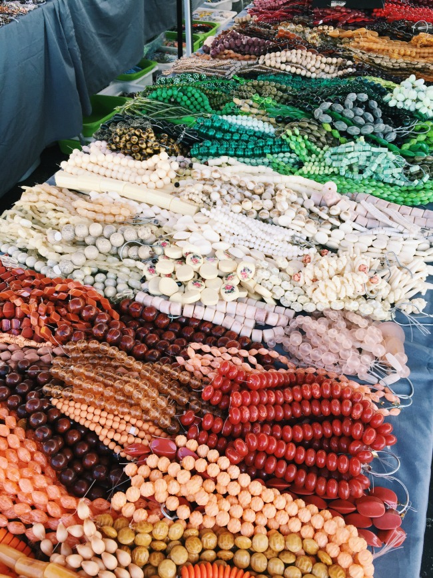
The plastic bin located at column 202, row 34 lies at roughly 412 centimeters from the camera.
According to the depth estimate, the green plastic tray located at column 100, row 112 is 367 centimeters from the camera.
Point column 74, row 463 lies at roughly 183 centimeters from the camera.
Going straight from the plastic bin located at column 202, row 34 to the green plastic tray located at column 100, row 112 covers 94 centimeters.
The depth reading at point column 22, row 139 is 300 centimeters.
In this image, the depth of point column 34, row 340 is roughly 200 centimeters.
